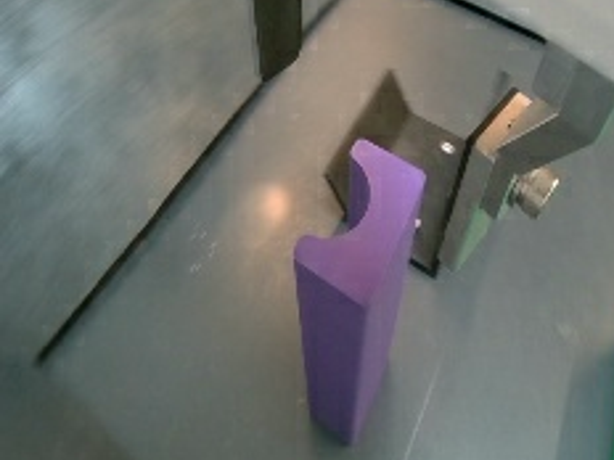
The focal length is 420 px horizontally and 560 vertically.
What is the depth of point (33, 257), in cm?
29.8
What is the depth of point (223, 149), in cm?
40.0
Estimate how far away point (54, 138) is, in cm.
31.3
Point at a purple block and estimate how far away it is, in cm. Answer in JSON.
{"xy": [350, 286], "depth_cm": 16.1}
